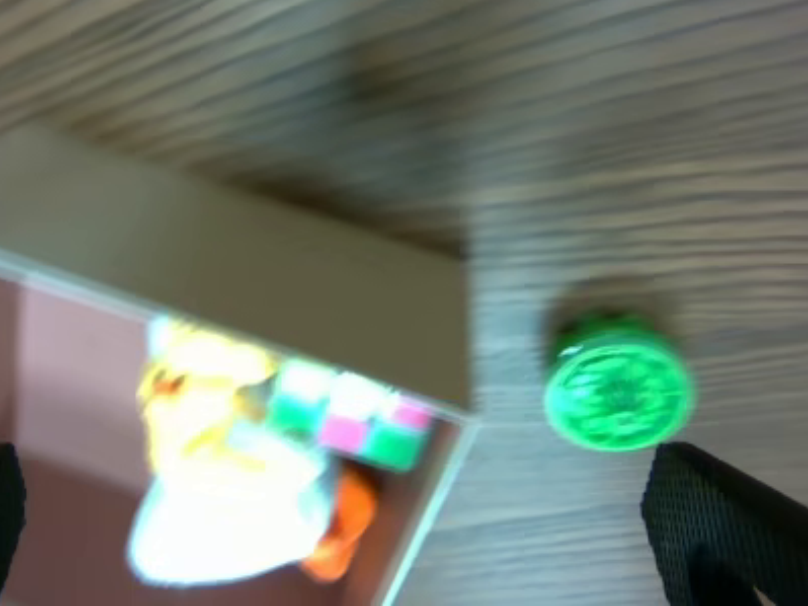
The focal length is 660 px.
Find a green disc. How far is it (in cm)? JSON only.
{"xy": [620, 386], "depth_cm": 24.4}
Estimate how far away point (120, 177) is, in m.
0.25
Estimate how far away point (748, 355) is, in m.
0.26
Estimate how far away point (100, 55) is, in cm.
24.9
